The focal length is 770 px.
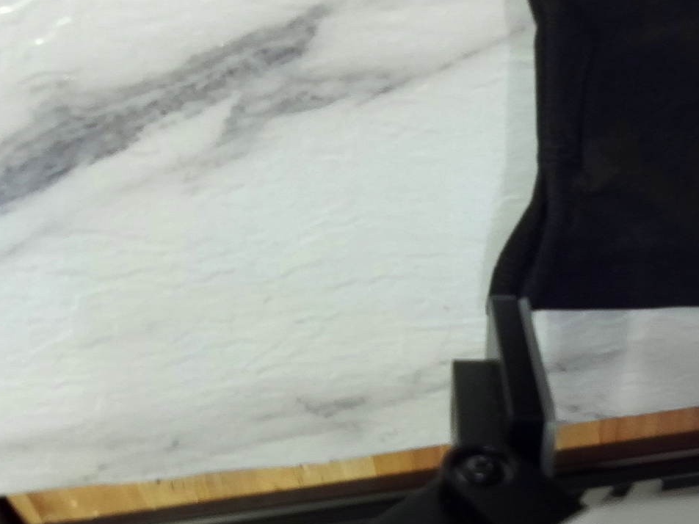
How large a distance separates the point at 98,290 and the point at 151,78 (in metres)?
0.066

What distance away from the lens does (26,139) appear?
203 millimetres

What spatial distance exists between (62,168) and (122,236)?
0.076 feet

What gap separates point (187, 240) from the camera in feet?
0.722

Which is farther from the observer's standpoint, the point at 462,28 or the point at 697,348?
the point at 697,348

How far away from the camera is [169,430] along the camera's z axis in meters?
0.259

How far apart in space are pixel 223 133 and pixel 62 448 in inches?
5.04

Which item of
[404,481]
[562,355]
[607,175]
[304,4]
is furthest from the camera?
[404,481]

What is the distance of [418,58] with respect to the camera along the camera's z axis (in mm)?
194

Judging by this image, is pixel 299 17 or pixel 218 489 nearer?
pixel 299 17

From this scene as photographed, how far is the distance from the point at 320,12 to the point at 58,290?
10.9cm

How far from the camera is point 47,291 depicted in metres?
0.228

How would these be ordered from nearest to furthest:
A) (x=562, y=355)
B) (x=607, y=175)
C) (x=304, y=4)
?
(x=304, y=4)
(x=607, y=175)
(x=562, y=355)

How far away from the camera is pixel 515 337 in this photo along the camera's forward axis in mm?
127

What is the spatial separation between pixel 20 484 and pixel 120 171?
0.129 metres

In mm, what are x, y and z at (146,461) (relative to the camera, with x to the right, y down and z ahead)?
(-69, 68, 267)

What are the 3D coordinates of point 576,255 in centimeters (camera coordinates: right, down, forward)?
(6.7, -0.2, 22.3)

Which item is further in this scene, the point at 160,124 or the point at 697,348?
the point at 697,348

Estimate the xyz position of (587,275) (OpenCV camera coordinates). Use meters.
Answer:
(0.071, 0.004, 0.226)

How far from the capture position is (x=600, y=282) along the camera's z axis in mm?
227

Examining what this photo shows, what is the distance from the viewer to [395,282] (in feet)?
0.753

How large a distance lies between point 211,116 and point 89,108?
29 mm

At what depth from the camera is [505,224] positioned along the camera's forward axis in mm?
220
